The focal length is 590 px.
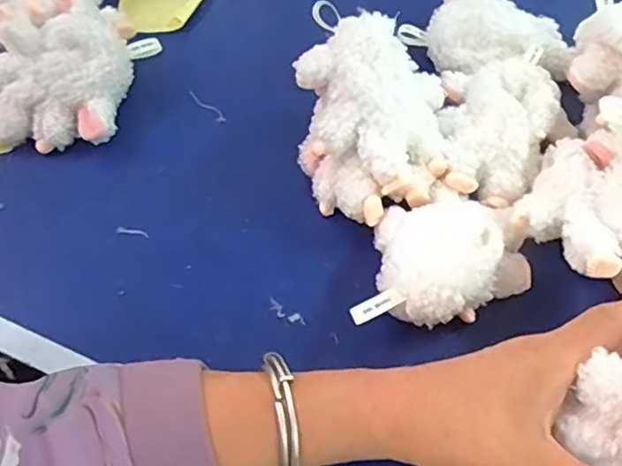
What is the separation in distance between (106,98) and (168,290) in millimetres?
167

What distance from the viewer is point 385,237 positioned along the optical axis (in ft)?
1.290

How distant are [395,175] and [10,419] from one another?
0.266m

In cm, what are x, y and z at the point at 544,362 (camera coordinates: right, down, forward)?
(11.1, 6.1, 27.9)

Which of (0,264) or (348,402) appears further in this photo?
(0,264)

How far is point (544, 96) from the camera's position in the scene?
0.434 meters

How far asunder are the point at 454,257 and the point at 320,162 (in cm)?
13.1

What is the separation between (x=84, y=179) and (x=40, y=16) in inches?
5.36

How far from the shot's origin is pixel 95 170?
18.17 inches

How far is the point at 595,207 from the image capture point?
37.8 cm

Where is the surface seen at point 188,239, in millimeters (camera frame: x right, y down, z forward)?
(-89, 5, 430)

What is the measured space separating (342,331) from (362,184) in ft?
0.333

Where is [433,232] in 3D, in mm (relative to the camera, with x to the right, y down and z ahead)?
(79, 0, 381)

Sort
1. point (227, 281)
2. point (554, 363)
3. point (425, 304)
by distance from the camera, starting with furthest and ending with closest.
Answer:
1. point (227, 281)
2. point (425, 304)
3. point (554, 363)

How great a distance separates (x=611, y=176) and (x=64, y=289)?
376 millimetres

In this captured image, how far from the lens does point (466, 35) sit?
494 millimetres

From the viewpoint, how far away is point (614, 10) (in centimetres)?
43.1

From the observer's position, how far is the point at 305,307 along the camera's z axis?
0.399 metres

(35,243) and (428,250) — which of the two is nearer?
(428,250)

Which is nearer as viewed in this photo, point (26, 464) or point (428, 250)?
point (26, 464)

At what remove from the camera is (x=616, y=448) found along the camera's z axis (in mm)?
271

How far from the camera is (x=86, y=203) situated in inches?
17.40

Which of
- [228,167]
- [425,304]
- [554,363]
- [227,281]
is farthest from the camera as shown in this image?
[228,167]
